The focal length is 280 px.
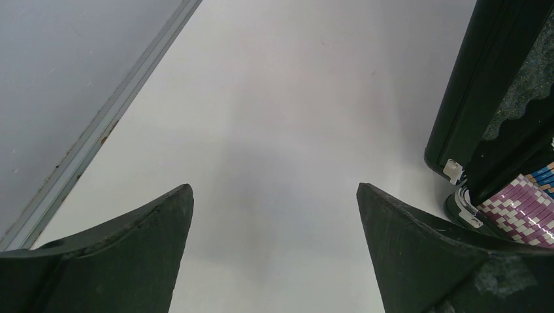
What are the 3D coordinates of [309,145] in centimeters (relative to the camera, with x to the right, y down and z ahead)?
(2.9, -1.1, 26.1)

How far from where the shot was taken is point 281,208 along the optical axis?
0.230m

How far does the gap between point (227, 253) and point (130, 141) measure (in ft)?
0.476

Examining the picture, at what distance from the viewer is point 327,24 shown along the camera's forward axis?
0.350 metres

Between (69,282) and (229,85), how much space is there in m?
0.262

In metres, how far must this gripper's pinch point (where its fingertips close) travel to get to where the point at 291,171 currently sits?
0.099

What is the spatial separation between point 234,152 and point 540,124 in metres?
0.255

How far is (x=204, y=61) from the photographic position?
1.052ft

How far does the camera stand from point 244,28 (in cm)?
35.0

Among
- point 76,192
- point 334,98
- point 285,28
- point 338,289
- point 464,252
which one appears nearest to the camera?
point 464,252

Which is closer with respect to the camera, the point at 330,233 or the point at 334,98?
the point at 330,233

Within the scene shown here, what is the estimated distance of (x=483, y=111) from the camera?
0.156 m

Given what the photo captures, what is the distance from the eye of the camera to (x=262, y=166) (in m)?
0.250

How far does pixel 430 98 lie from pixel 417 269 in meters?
0.248

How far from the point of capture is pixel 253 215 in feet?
0.747

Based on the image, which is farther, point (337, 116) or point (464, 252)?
point (337, 116)

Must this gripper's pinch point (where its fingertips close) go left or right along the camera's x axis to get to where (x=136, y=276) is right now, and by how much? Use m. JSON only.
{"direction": "left", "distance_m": 0.044}

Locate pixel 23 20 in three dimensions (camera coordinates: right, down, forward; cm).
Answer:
(-21.7, -11.7, 23.8)

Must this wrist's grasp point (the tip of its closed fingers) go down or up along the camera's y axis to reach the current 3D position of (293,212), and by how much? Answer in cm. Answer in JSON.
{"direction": "down", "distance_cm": 2.8}

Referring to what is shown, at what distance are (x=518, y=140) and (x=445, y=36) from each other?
180 mm

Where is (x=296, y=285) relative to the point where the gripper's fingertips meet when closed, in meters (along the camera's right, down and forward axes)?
(0.015, 0.075, 0.051)

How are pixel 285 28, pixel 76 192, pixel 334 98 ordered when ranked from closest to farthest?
pixel 76 192
pixel 334 98
pixel 285 28

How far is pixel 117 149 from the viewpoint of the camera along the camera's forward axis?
0.263 metres

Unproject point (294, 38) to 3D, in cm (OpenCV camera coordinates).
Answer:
(2.0, -14.3, 33.7)

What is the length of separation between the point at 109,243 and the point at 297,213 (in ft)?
0.542

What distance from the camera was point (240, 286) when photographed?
0.659 feet

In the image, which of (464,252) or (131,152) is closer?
(464,252)
